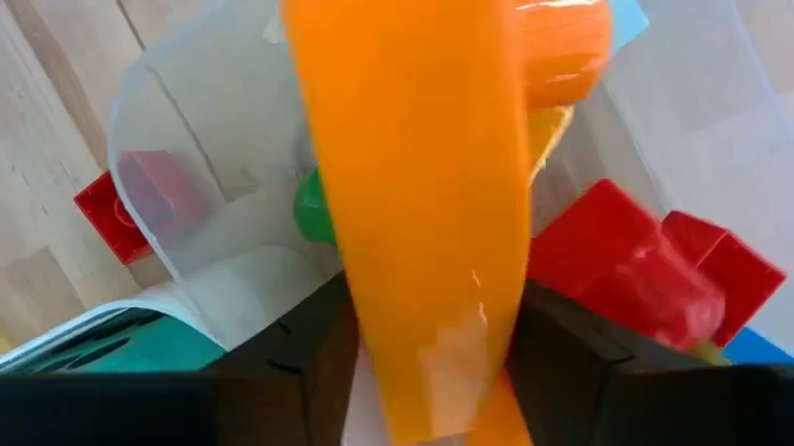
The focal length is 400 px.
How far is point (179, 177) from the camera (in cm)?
17.0
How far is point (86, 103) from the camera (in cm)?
16.8
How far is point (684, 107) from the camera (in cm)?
14.5
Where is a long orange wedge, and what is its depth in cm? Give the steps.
Position in the image: (416, 212)
Endpoints: (334, 224), (529, 185)
Span in pixels = √((529 - 334)² + (224 - 185)²) = 199 px
Physical span ≈ 3.6 cm
Distance from the camera = focal length × physical span / span in pixels = 400 × 3.6 / 199 = 7.2 cm
